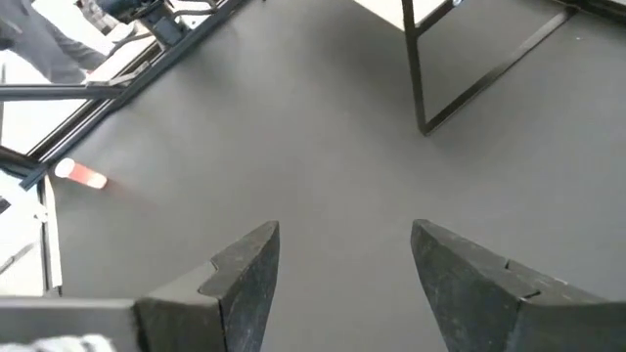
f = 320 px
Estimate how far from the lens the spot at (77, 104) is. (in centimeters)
60.4 centimeters, roughly.
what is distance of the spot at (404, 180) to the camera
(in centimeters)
The depth is 31.6 centimeters.
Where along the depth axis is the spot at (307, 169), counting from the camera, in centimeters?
It's 36.6 centimeters away.
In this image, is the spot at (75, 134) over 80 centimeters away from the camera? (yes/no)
no
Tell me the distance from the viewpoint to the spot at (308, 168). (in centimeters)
It's roughly 36.6 centimeters from the lens.
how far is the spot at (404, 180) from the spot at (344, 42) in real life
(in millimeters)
It's about 221 millimeters.
